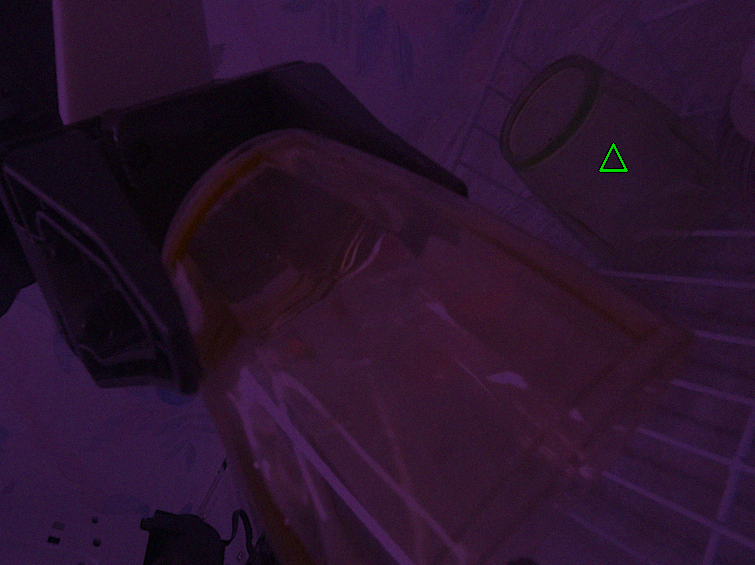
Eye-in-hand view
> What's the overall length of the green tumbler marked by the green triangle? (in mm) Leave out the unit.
114
